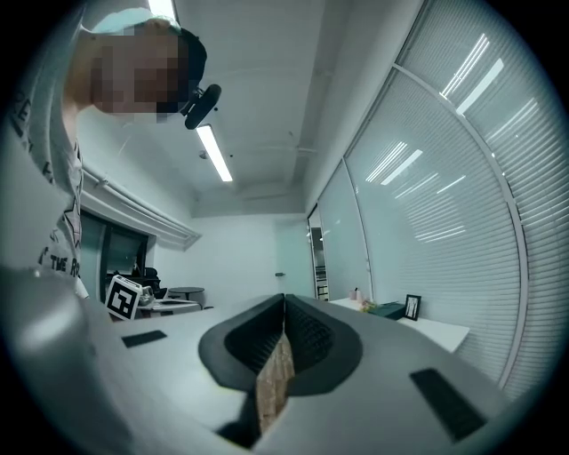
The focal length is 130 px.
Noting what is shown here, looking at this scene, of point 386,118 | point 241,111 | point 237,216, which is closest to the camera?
point 386,118

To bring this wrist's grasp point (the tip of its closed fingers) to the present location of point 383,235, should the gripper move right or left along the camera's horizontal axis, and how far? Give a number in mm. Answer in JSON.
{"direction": "right", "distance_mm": 801}

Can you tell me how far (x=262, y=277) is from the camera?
2.93 metres

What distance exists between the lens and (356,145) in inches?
46.86

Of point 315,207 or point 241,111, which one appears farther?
point 315,207

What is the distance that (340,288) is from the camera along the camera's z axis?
1.68 metres

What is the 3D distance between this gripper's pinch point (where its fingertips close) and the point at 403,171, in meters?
1.10

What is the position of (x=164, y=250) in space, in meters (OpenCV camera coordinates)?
(-2.874, 0.519, 2.491)

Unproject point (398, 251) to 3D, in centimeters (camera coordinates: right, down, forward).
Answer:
(81.5, 16.7, 80.2)

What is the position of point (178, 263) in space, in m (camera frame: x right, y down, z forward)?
(-2.797, 0.911, 2.836)

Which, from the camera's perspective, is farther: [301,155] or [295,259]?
[295,259]

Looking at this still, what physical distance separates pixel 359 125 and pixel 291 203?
262.2 centimetres

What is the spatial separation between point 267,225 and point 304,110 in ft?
8.38

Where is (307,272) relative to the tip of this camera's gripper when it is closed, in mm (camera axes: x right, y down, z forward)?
(488, 994, 2950)

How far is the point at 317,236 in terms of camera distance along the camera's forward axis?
334.8 centimetres

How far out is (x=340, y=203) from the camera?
1.67 m

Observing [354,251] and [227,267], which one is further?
[227,267]

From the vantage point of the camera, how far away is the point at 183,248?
2.98 meters

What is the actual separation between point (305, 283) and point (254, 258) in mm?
1322

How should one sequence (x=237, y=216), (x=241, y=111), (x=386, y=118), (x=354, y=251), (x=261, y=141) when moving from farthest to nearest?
(x=237, y=216) > (x=261, y=141) > (x=241, y=111) > (x=354, y=251) > (x=386, y=118)

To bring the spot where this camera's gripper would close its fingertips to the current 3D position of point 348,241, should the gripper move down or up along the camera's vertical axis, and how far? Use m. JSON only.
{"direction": "down", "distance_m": 0.105}

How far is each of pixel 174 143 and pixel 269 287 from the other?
12.095 ft

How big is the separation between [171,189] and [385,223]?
4024 millimetres

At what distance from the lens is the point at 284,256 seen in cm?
311.9

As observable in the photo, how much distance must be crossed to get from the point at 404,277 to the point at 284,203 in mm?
3128

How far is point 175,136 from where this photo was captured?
1.81 meters

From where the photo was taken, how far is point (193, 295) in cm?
265.7
